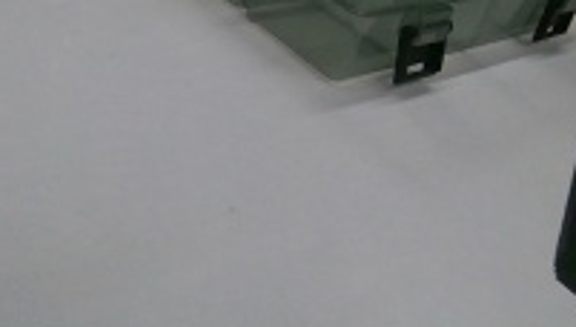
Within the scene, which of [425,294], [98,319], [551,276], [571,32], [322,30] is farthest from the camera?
[571,32]

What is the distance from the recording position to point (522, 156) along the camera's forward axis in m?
0.262

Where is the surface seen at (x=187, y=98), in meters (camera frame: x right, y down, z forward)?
(-0.038, -0.024, 0.229)

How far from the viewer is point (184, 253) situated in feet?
0.566

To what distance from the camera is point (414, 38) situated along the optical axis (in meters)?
0.261

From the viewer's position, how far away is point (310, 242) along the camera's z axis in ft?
0.628

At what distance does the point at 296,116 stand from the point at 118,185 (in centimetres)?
8.1

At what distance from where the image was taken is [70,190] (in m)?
0.177

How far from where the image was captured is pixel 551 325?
0.195 metres

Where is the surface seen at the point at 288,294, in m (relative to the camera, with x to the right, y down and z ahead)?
(-0.001, 0.035, 0.173)

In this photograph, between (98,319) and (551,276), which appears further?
(551,276)

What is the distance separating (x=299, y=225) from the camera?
0.196 m

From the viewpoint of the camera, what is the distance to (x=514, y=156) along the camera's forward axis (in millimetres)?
261

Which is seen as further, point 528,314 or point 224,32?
point 224,32

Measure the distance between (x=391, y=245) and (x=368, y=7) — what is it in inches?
3.66

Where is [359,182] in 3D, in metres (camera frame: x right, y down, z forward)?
(0.023, 0.006, 0.220)

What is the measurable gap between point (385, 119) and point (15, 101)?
0.141 m

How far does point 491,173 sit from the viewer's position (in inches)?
9.71

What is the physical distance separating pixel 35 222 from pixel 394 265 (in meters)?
0.105

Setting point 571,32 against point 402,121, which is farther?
point 571,32

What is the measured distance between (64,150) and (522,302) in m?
0.146

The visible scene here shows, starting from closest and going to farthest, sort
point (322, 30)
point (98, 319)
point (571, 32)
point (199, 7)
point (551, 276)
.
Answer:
1. point (98, 319)
2. point (551, 276)
3. point (322, 30)
4. point (199, 7)
5. point (571, 32)

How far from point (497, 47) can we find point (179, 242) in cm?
22.7
